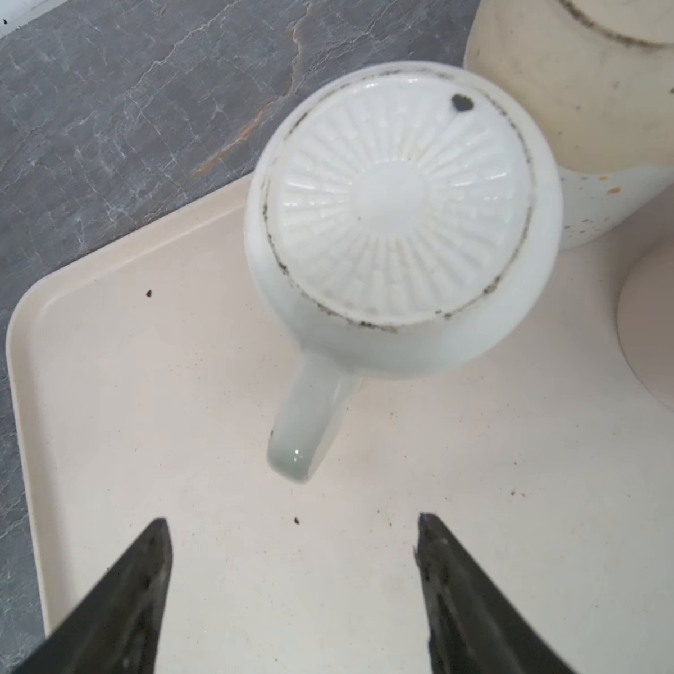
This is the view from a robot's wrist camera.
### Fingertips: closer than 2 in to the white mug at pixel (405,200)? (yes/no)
No.

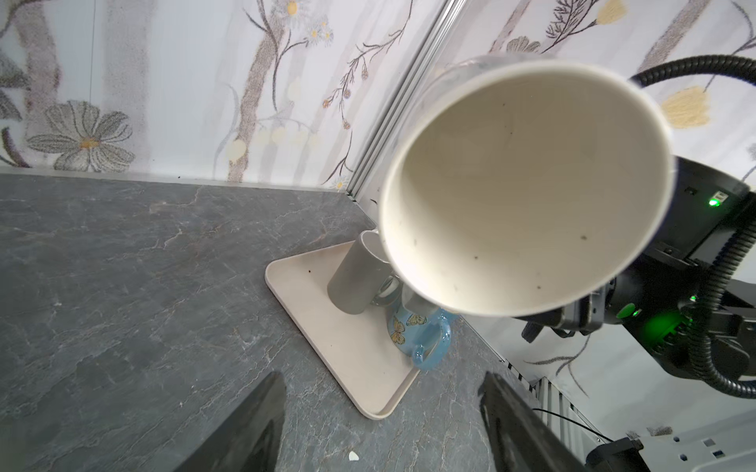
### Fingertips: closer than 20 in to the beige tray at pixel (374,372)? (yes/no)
Yes.

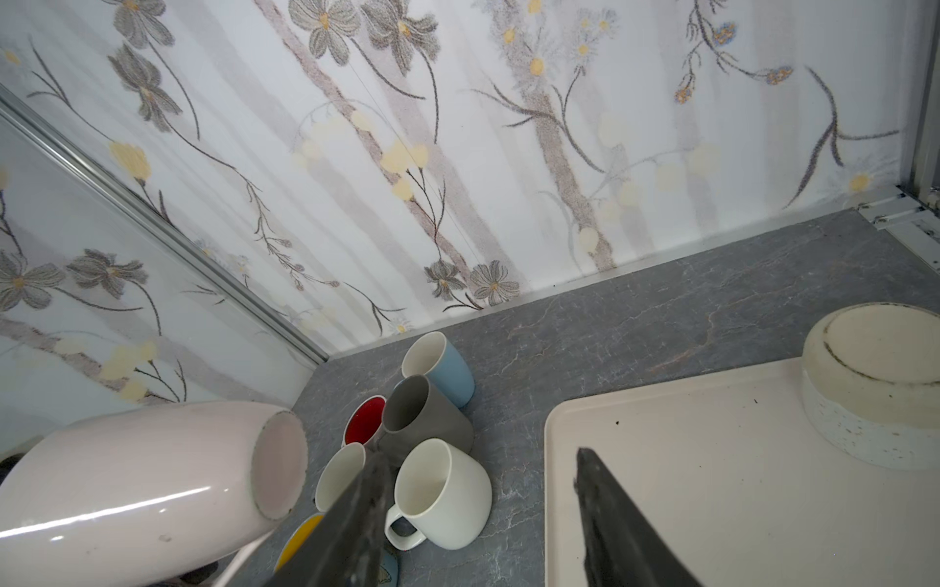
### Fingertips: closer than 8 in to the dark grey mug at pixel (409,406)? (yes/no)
No.

